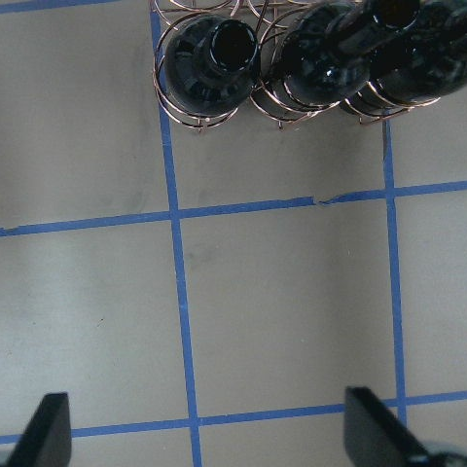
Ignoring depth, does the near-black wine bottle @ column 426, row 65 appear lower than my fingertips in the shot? No.
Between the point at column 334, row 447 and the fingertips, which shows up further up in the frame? The fingertips.
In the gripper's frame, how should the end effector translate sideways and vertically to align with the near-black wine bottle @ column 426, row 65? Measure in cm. Right: 17.2 cm; up: 16.4 cm.
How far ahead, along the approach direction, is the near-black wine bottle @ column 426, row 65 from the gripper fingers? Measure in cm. 17.8 cm.
